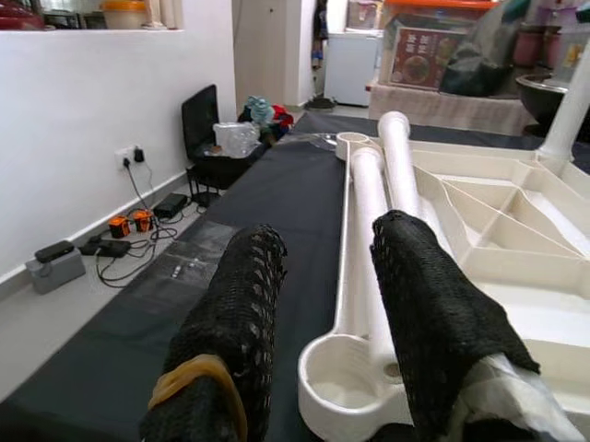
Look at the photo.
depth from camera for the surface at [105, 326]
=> 11 inches
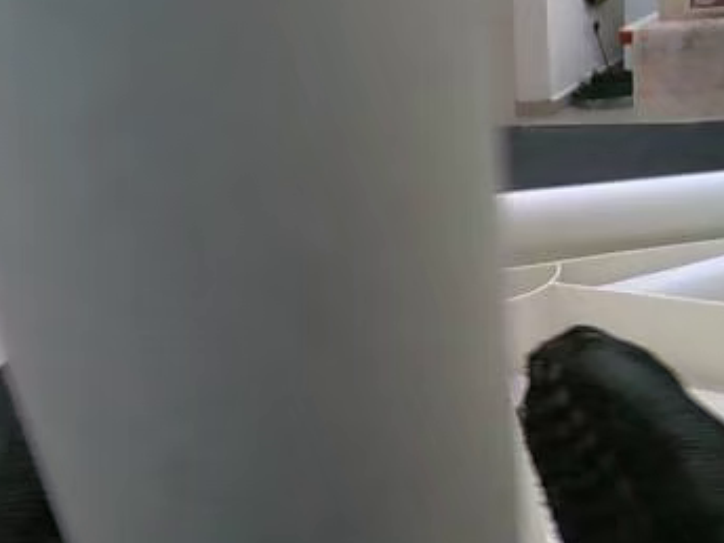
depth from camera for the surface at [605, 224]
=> 15 inches
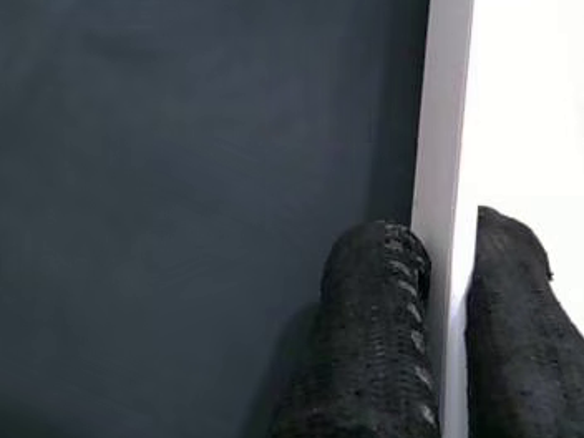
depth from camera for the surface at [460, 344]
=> 3 inches
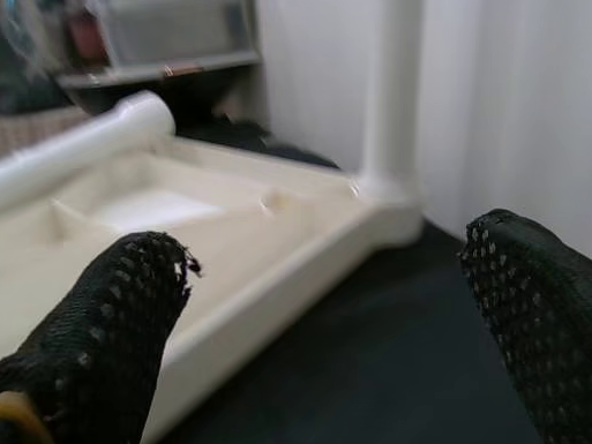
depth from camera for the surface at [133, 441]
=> 3 inches
